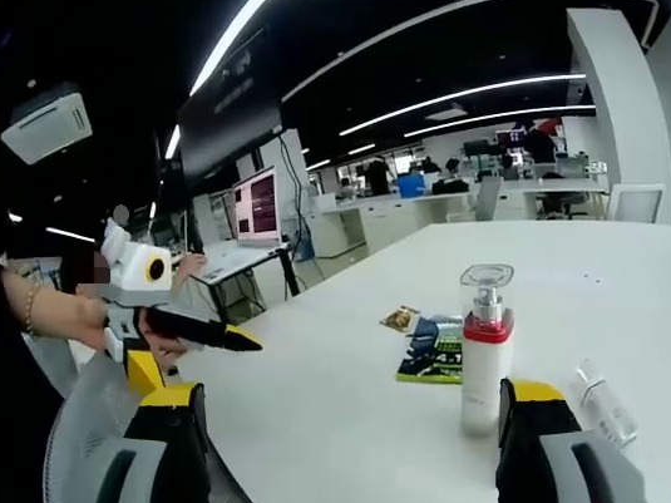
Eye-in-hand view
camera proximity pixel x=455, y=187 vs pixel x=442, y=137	Pixel x=455, y=187.
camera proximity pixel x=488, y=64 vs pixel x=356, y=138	Pixel x=488, y=64.
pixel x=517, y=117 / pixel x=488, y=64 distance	2.31 metres.
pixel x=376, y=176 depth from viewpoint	4.96 metres.
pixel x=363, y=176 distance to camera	5.09 metres.
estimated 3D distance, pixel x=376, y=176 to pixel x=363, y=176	0.28 metres.
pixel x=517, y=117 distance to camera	4.39 metres.
